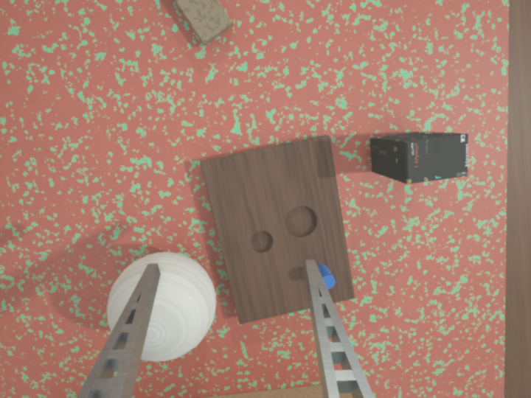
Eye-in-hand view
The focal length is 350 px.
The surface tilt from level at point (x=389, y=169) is 90°.
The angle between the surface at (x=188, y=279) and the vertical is 26°.
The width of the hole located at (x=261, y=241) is 16 mm.
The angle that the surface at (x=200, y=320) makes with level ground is 50°.
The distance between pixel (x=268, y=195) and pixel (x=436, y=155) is 105 mm.
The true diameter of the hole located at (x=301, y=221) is 23 mm.
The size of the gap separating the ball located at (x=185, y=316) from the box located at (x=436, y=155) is 133 mm.
